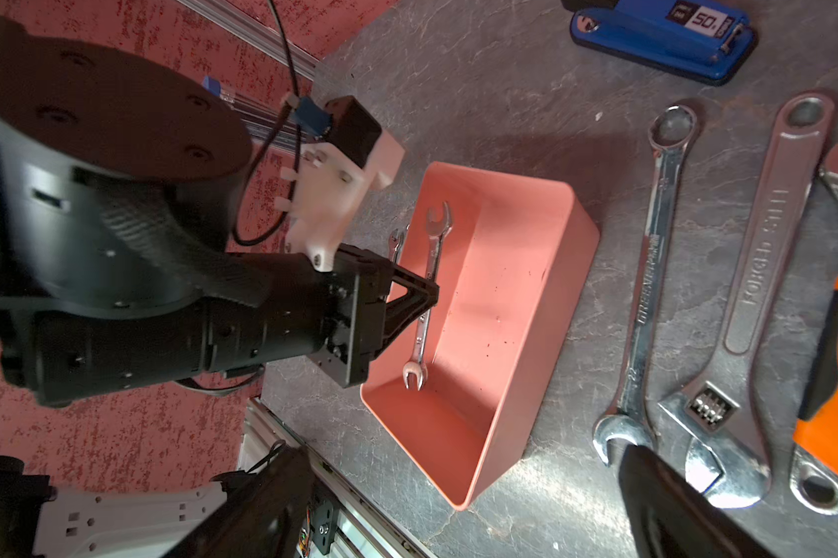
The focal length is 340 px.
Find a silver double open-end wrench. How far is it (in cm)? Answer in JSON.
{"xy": [673, 130], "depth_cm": 26.2}
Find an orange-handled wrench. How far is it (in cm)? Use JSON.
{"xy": [829, 433], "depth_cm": 18.1}
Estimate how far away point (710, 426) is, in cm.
21.4
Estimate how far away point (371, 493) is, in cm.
43.8
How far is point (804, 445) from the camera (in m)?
0.188
